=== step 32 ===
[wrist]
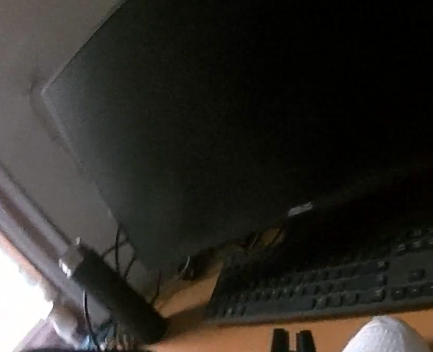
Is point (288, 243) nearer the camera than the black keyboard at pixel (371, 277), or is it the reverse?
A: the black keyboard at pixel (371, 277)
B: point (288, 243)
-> A
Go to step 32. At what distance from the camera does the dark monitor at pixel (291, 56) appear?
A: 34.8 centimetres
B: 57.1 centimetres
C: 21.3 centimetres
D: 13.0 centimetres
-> A
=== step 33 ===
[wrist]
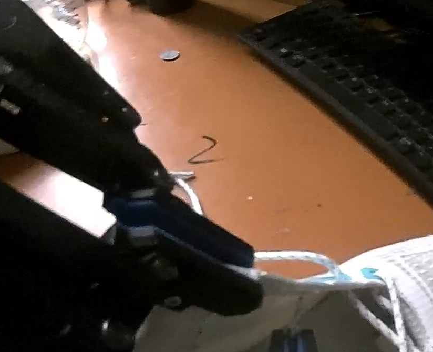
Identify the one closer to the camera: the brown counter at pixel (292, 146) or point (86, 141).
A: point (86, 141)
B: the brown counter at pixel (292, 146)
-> A
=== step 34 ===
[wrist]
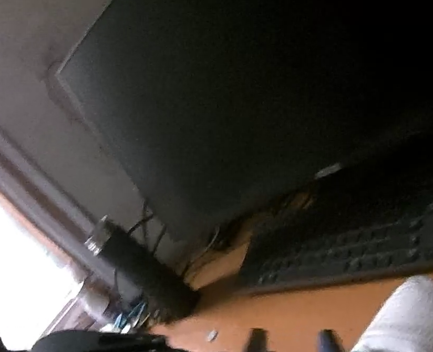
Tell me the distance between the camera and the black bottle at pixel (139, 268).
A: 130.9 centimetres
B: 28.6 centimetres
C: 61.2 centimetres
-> C
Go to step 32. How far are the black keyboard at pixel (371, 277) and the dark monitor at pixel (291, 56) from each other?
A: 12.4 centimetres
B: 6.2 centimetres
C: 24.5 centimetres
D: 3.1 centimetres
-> C
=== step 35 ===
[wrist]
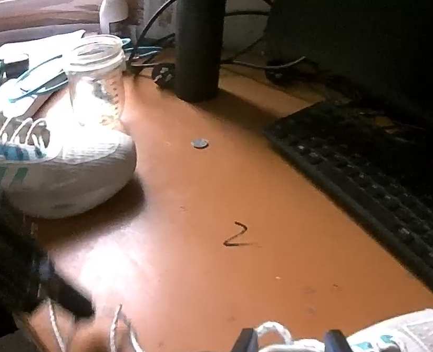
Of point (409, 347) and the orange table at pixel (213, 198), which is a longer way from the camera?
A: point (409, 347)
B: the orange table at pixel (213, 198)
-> B
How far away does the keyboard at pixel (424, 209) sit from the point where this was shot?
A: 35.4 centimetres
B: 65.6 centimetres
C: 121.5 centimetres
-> A
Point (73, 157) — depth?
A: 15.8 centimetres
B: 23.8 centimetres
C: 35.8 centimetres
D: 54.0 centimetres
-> C
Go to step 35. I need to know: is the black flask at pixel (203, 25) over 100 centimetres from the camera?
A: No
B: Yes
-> A
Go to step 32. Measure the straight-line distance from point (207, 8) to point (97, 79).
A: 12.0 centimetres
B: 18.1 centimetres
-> B
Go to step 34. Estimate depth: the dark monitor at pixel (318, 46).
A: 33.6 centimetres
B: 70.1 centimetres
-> A
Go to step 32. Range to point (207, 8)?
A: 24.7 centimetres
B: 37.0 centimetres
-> B
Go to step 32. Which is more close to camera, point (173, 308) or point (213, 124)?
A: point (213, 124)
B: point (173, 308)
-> A
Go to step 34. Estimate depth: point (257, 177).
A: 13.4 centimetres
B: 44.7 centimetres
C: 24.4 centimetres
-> B
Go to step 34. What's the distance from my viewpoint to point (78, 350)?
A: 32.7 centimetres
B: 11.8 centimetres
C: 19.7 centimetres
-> C
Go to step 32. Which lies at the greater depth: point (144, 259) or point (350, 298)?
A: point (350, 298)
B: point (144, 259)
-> B
